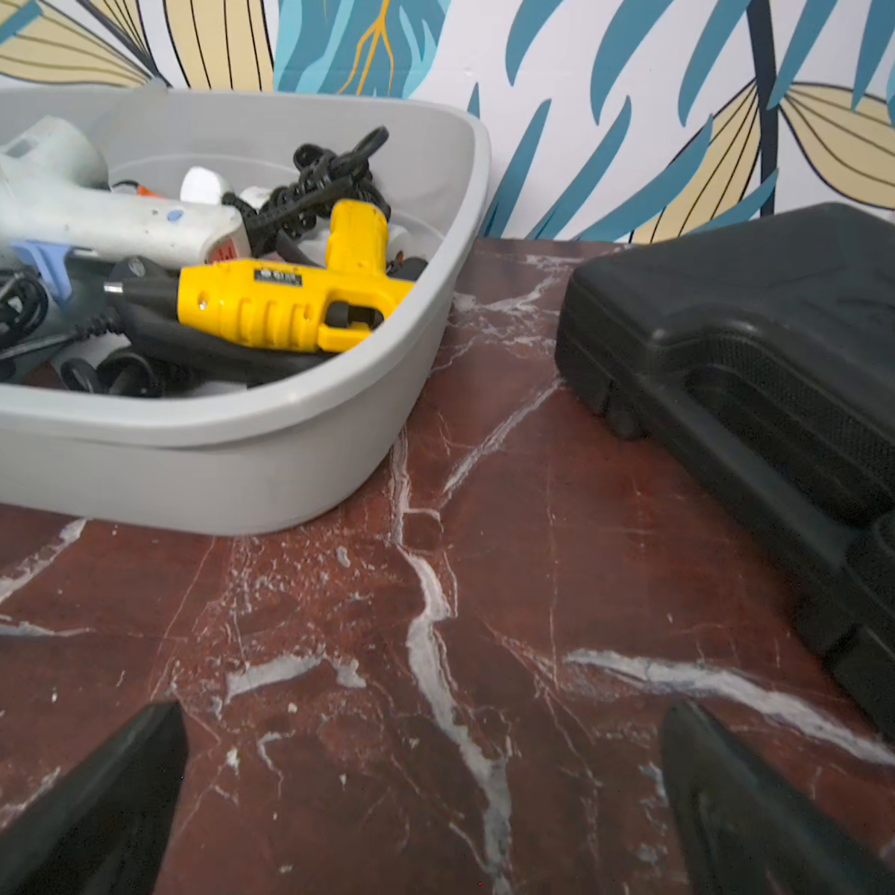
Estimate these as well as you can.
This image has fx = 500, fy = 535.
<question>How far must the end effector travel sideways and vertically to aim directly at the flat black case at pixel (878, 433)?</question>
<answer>right: 158 mm and up: 12 mm</answer>
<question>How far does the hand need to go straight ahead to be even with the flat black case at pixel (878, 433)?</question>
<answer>96 mm</answer>
